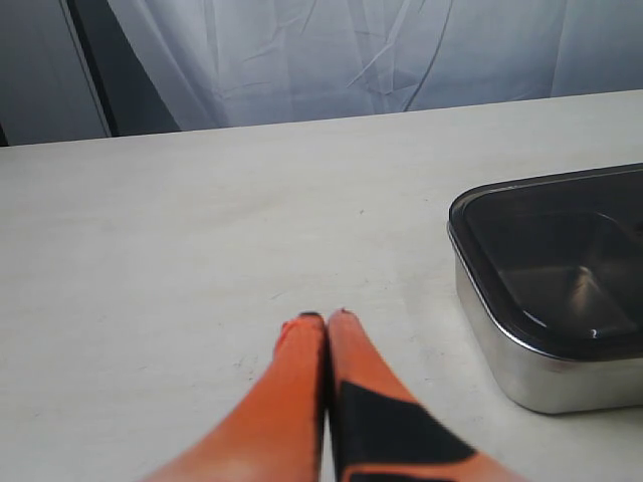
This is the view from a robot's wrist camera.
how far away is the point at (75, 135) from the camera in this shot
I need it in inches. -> 37 inches
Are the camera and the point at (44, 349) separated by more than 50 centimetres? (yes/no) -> No
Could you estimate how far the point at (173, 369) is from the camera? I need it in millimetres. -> 344 millimetres
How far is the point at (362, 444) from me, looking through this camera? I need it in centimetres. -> 7 centimetres
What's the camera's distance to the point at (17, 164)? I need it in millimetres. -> 633 millimetres
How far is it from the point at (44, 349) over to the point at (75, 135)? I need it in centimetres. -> 66 centimetres
